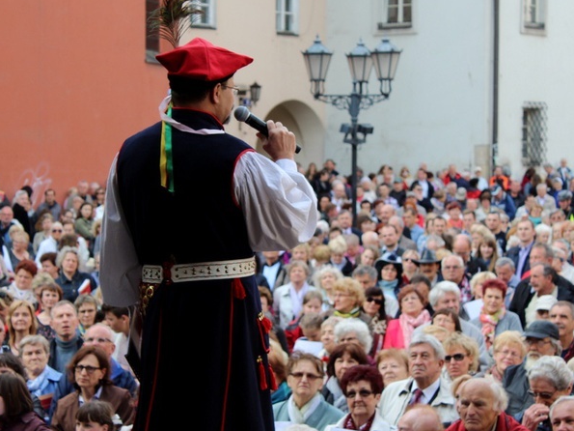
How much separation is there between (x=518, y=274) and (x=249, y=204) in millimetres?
9988

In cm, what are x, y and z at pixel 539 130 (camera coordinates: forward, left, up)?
(3135, -585, 196)

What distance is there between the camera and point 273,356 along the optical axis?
26.6ft

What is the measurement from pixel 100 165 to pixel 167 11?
19.5 meters

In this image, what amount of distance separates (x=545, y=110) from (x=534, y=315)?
21.8 meters

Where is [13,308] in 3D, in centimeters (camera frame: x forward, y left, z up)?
(956, 194, -66)

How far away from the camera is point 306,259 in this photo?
46.1ft

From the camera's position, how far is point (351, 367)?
7.67 meters

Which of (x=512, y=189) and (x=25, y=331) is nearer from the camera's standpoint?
(x=25, y=331)

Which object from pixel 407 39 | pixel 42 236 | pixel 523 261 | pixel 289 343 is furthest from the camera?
pixel 407 39

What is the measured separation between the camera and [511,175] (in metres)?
30.2

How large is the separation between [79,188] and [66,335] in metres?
13.0

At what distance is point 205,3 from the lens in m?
27.1

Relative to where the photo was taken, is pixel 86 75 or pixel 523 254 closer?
pixel 523 254

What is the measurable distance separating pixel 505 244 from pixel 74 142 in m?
9.47

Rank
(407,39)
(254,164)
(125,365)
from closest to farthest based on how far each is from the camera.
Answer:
(254,164) → (125,365) → (407,39)

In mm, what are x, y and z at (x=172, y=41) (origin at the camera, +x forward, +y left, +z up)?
(4545, 388, 589)

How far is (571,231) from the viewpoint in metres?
14.4

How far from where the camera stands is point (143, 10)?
2439 centimetres

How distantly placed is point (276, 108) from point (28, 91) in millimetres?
8861

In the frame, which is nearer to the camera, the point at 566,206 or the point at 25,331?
the point at 25,331

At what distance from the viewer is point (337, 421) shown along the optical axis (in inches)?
301

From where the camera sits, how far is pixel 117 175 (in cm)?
438
